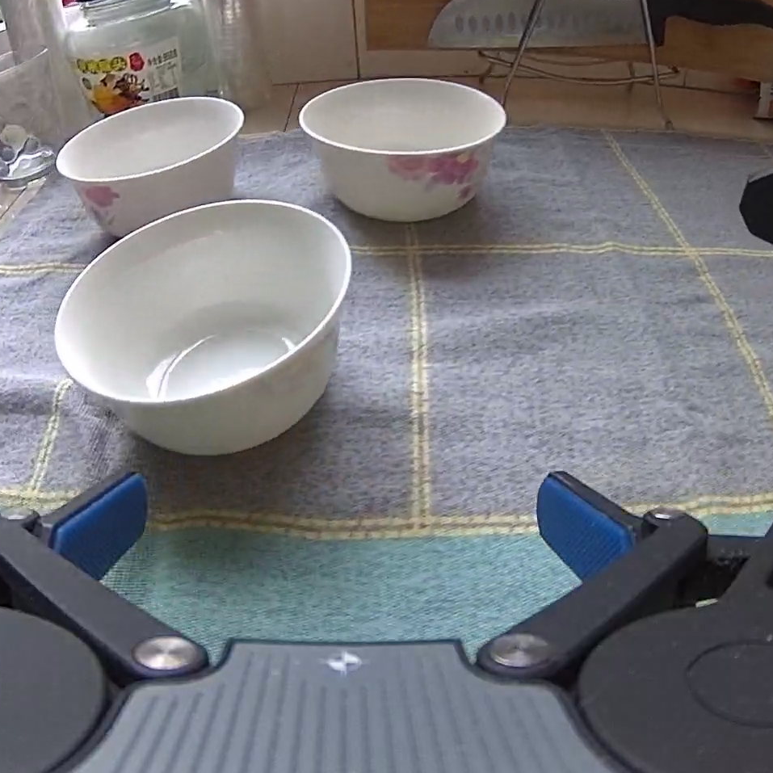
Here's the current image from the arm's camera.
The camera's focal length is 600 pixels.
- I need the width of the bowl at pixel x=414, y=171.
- 0.089 m
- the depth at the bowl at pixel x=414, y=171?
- 0.287 m
